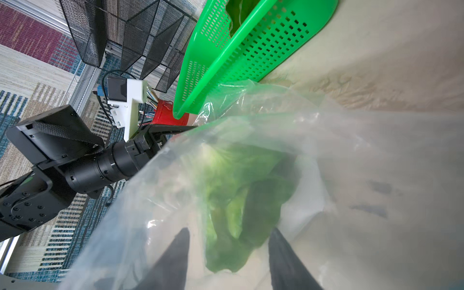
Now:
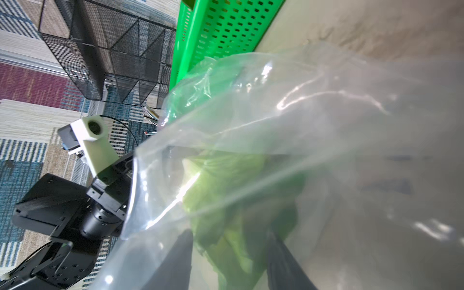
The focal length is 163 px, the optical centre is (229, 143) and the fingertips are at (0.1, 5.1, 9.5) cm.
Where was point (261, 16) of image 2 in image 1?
[291, 45]
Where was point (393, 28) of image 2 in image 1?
[396, 97]
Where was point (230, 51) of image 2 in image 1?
[254, 66]
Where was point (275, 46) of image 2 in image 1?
[296, 72]
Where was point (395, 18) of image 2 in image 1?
[399, 90]
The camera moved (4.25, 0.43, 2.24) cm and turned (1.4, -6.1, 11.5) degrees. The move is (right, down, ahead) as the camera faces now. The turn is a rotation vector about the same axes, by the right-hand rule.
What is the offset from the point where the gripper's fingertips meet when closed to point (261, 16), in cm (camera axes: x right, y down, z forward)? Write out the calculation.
In image 1: (291, 45)
Lens distortion: small
With the camera's turn undone = (291, 45) rotated by (-1.4, 6.1, -11.5) degrees = (289, 34)
Disparity in x = 289 - 261 = 28 px
Pixels from centre = 289 - 229 = 60 px
Depth = (focal length * move right - pixels from centre * move ahead) / disparity = (163 * 4.25 - 60 * 2.24) / 28 = (692.75 - 134.4) / 28 = 558.35 / 28 = 19.9 cm
Right of the camera ≈ 4.0 cm
Down from the camera ≈ -14.4 cm
From the fingertips = (right, down, depth) - fingertips = (4.0, -14.4, 19.9) - (0.1, 5.1, 9.5) = (3.9, -19.5, 10.4) cm
Between the fingers? no
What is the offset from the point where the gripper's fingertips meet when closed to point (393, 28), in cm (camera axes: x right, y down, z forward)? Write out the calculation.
In image 1: (396, 97)
Lens distortion: small, but non-square pixels can throw off triangulation
Estimated depth ≈ 9.8 cm
Right of the camera ≈ 9.9 cm
Down from the camera ≈ -6.5 cm
From the fingertips = (right, down, depth) - fingertips = (9.9, -6.5, 9.8) - (0.1, 5.1, 9.5) = (9.8, -11.6, 0.3) cm
Between the fingers? no
